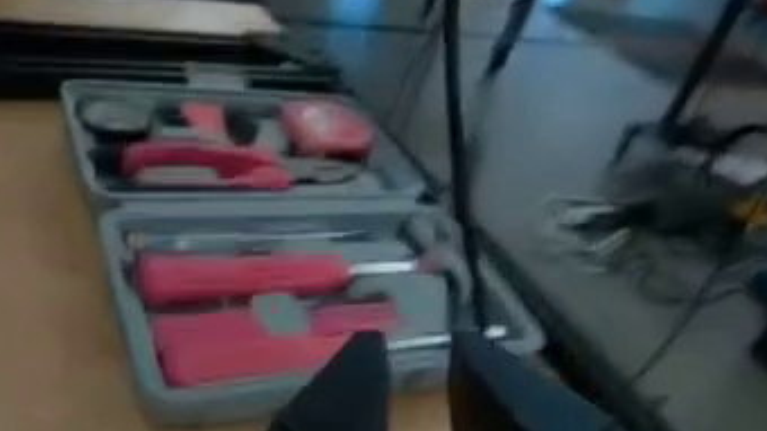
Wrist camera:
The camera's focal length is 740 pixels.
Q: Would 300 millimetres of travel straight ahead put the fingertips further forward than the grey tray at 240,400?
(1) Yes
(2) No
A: (1)
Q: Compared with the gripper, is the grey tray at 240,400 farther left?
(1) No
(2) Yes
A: (2)
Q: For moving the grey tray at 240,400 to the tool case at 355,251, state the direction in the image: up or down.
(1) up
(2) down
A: (1)
